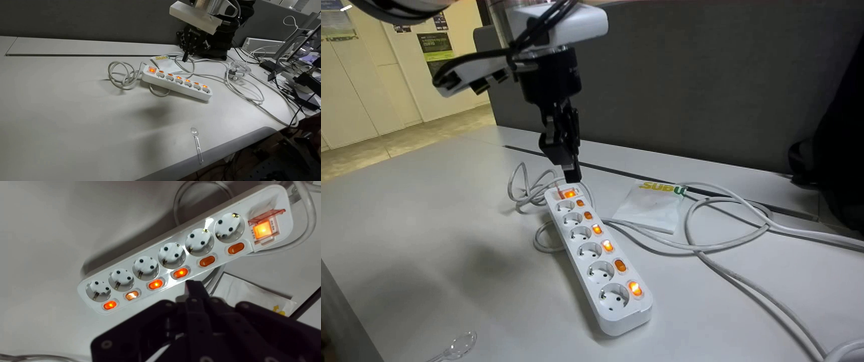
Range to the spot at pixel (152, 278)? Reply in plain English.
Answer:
27.5 cm, roughly.
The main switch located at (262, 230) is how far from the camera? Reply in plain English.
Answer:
I'd say 24.4 cm.
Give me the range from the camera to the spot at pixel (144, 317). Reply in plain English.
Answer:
It's about 10.6 cm away.
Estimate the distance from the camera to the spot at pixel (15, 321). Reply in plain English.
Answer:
Approximately 34.5 cm.
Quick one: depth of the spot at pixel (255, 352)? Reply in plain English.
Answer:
7.3 cm.
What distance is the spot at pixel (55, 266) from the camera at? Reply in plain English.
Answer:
Looks like 30.7 cm.
